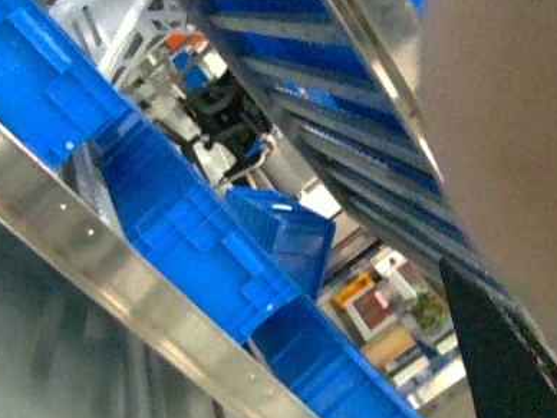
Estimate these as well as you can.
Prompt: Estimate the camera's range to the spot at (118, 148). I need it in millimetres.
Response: That's 1246 millimetres.

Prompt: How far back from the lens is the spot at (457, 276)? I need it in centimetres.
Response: 9.4 centimetres from the camera.

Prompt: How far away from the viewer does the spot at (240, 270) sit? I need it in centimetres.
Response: Roughly 103.8 centimetres.

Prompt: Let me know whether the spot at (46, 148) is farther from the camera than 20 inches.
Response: Yes

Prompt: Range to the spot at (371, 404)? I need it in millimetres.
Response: I'd estimate 1289 millimetres.

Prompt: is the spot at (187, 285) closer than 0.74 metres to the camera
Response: No

